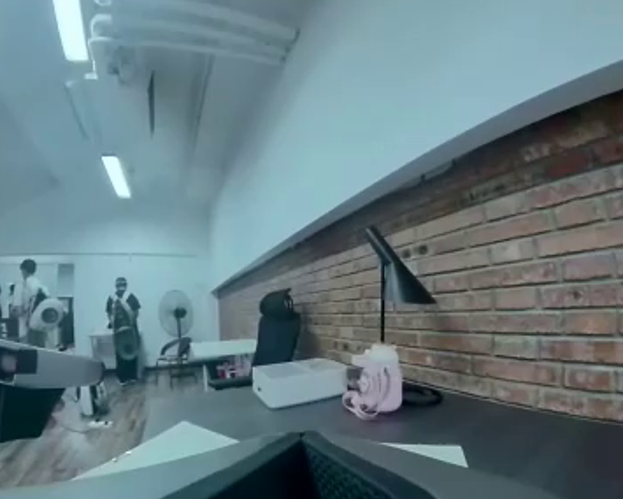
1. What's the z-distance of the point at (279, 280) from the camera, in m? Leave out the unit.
1.909
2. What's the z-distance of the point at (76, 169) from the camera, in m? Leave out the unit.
3.207
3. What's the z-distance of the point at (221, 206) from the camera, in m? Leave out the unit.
3.360
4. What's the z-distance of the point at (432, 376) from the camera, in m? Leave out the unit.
0.723
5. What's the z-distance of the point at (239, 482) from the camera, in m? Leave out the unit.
0.060
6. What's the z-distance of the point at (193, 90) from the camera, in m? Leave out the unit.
2.344
